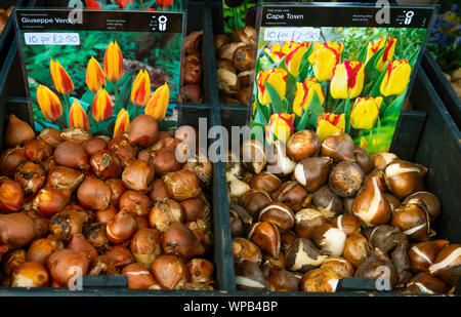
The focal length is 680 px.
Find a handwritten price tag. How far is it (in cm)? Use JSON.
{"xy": [292, 34], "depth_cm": 72.2}
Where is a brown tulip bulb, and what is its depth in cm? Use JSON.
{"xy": [372, 205], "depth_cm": 69.2}
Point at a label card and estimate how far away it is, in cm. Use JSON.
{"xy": [335, 69], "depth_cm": 73.4}
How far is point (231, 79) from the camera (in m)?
0.841
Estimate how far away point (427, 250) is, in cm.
67.4
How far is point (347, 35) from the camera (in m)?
0.725
